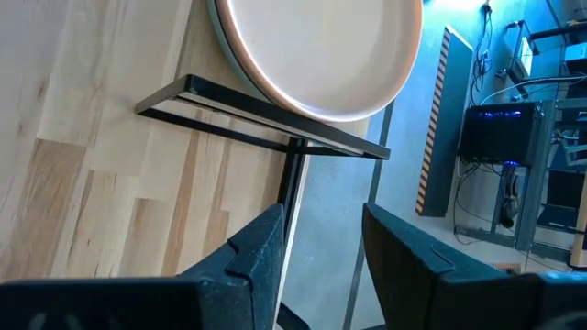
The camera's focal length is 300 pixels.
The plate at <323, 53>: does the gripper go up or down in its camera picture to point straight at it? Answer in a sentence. Per the wrist feed, pointing the jaws at the plate at <323, 53> needs a move up.
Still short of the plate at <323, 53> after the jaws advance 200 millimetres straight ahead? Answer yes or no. No
